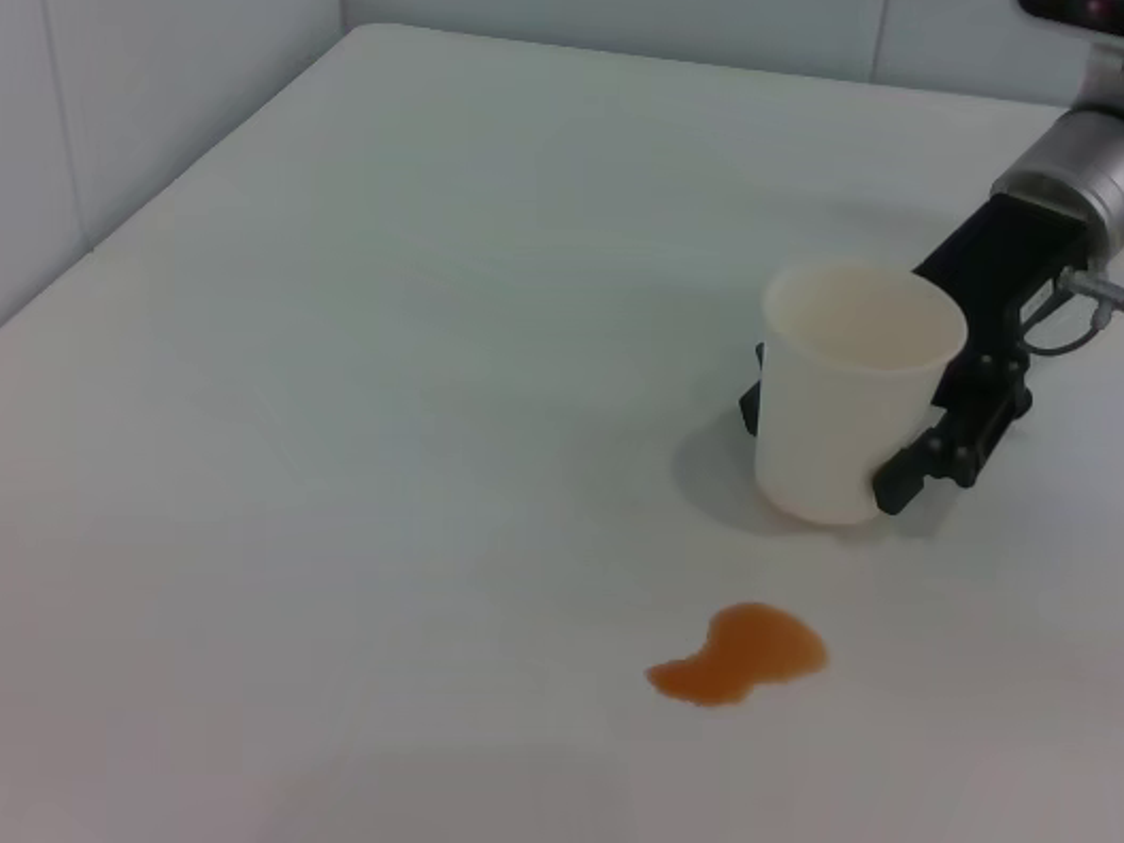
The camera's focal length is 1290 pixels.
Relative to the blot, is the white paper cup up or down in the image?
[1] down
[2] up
[2] up
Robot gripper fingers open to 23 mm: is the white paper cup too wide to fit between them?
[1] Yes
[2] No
[1] Yes
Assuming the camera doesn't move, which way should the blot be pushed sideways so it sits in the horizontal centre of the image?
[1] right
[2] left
[2] left
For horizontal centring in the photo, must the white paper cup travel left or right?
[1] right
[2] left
[2] left
